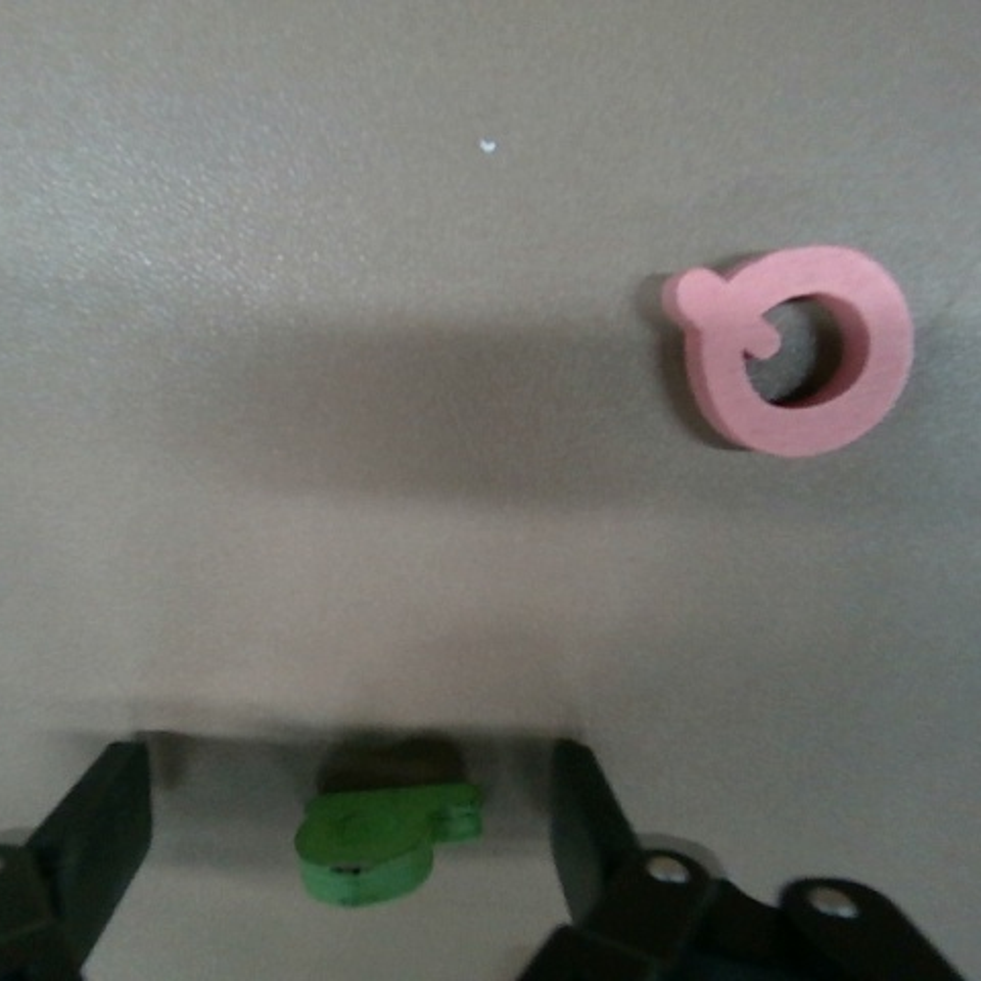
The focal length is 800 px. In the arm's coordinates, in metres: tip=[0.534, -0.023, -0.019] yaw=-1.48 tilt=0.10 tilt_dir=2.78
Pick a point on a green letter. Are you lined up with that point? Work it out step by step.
Green letter: at (387, 845)
Going straight down, the gripper lands at: (349, 798)
Error right in the picture ≈ 0.010 m
Error up in the picture ≈ 0.009 m (measured in the arm's xy plane; from this camera angle, the point appears below the landing spot)
Picture right, in the arm's axes = (cos(yaw), sin(yaw)) = (cos(-1.48), sin(-1.48)) = (0.091, -0.996)
Picture up, in the arm's axes = (-sin(yaw), cos(yaw)) = (0.996, 0.091)
Move = error right * picture right + error up * picture up = 0.010 * (0.091, -0.996) + 0.009 * (0.996, 0.091) = (0.010, -0.009) m
Target = tip + move = (0.534, -0.023) + (0.010, -0.009) = (0.544, -0.032) m
Length of the move = sqrt(0.010^2 + (-0.009)^2) = 0.013 m
Lined up (within 0.02 m)? 0.013 < 0.02, so yes
